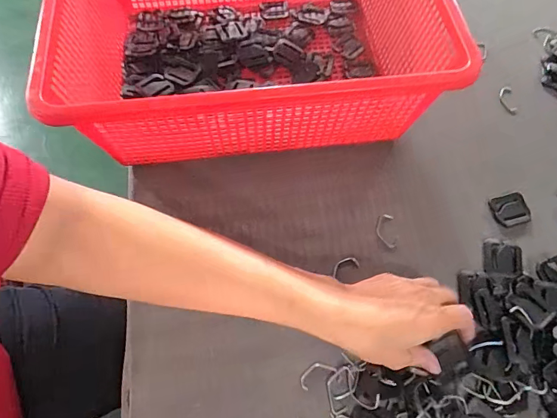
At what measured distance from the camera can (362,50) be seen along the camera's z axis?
1.665 ft

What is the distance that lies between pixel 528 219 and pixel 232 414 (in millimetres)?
352

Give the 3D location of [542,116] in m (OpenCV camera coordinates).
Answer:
(0.324, -0.114, 0.482)

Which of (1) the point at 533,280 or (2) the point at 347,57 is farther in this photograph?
(2) the point at 347,57

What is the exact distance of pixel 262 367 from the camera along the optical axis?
1.148 ft

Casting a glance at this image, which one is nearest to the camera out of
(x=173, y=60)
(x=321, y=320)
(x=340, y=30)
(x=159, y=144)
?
(x=321, y=320)

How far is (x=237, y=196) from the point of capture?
41.4cm

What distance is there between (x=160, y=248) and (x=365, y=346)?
16.5 cm

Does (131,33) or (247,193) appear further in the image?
(131,33)

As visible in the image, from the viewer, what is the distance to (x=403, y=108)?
0.38m

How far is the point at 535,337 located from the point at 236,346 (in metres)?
0.27

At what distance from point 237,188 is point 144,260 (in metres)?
0.16

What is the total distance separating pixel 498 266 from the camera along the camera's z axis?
0.39m

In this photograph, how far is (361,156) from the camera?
43.5 cm

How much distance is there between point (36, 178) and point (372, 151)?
32.3cm

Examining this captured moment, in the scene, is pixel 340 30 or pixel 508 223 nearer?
pixel 508 223

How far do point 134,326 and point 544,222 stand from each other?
0.42 meters

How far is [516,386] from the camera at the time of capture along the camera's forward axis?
33.6 cm

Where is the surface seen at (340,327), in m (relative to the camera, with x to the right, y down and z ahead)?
(0.045, 0.086, 0.287)

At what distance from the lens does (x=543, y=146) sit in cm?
46.0

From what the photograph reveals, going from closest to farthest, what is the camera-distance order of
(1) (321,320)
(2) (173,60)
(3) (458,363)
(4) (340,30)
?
(1) (321,320) < (3) (458,363) < (2) (173,60) < (4) (340,30)

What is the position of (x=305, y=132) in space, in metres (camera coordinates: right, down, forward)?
(0.027, -0.078, 0.400)

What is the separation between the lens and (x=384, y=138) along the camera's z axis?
437 mm
